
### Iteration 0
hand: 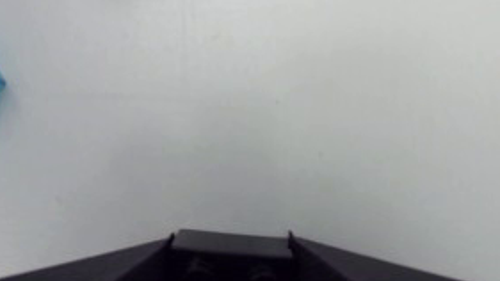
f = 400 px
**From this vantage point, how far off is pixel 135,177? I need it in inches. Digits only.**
4.4

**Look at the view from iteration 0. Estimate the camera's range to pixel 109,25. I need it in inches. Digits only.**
4.4


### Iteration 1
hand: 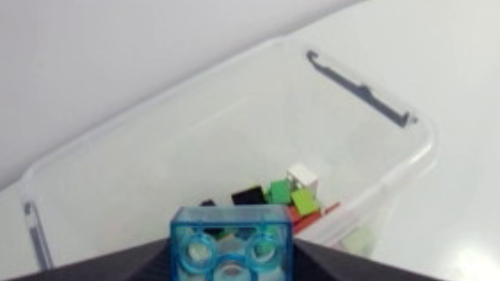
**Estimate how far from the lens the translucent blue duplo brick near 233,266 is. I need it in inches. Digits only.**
4.0

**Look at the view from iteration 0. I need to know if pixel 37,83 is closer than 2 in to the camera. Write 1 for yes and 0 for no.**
0

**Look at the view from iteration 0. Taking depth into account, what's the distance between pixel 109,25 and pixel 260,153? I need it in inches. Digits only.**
2.3

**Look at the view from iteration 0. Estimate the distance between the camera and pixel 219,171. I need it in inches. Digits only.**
4.5

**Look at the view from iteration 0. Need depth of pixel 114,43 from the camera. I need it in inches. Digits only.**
4.4

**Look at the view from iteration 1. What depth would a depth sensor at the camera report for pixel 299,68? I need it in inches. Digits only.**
14.8

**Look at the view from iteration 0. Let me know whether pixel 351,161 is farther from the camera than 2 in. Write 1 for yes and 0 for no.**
1

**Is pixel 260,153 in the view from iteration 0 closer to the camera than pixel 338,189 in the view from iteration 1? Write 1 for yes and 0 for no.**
1

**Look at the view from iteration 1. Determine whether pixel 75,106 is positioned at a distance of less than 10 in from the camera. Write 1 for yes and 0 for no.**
0

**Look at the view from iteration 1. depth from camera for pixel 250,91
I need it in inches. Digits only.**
14.8

